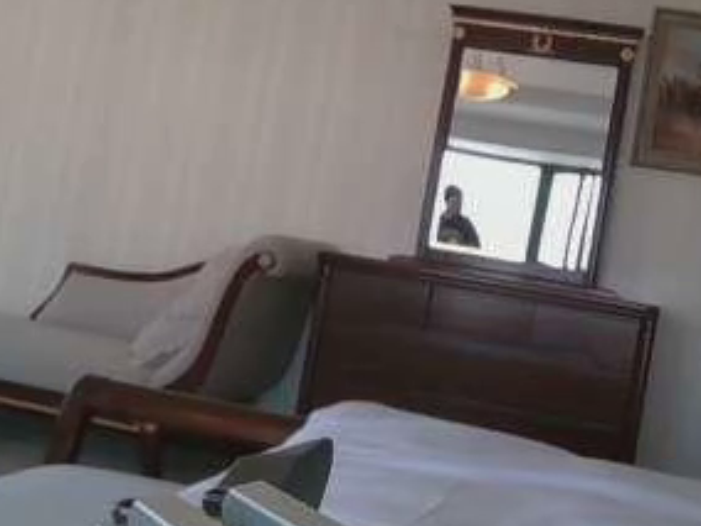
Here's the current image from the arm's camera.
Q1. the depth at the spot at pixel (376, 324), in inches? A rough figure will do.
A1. 130 inches.

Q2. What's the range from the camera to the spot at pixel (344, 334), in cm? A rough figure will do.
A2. 333 centimeters.

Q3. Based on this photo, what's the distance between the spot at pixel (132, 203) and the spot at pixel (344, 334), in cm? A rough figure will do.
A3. 123 centimeters.

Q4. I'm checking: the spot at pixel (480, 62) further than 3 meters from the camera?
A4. Yes.

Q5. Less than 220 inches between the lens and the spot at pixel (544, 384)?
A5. Yes.

